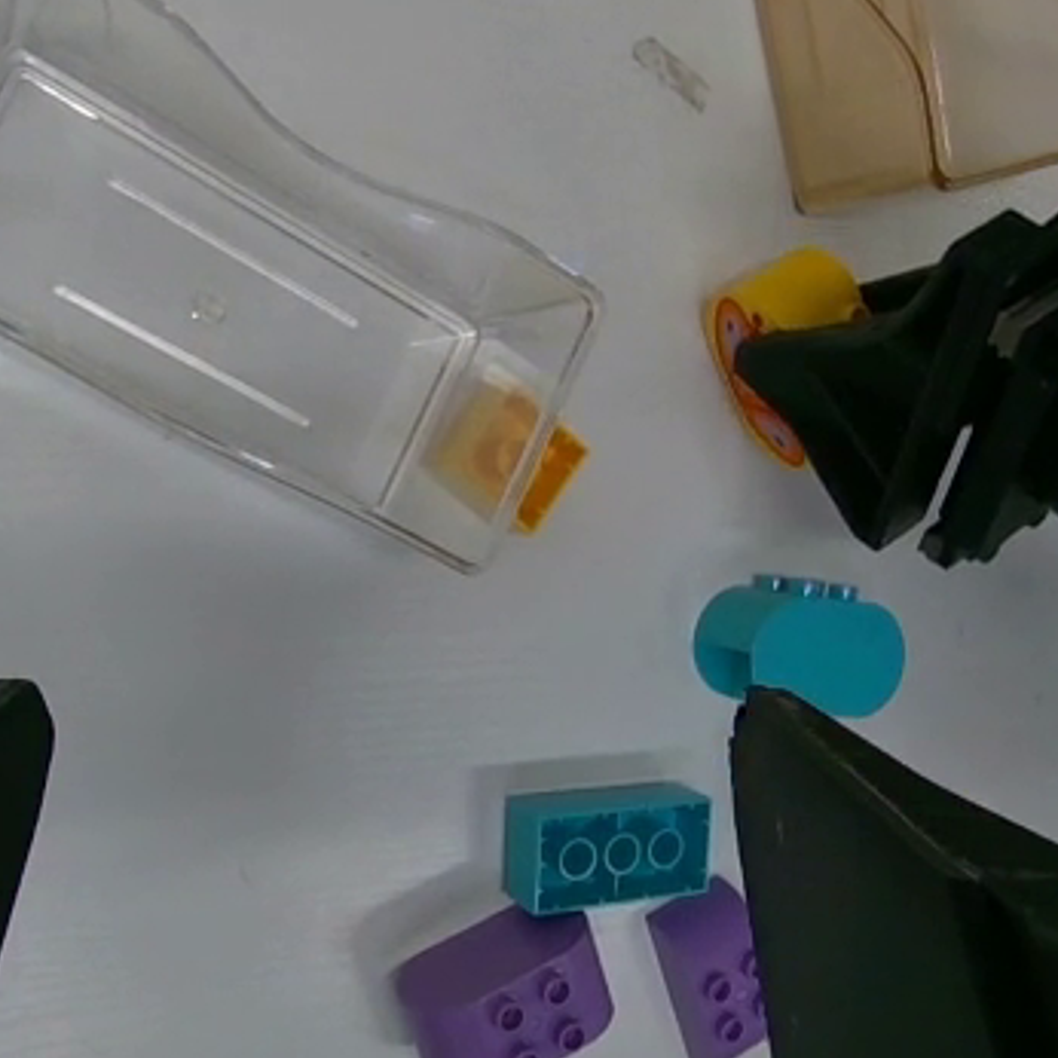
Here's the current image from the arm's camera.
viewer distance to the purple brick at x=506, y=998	0.343 m
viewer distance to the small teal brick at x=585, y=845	0.371 m
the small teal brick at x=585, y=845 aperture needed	0.035 m
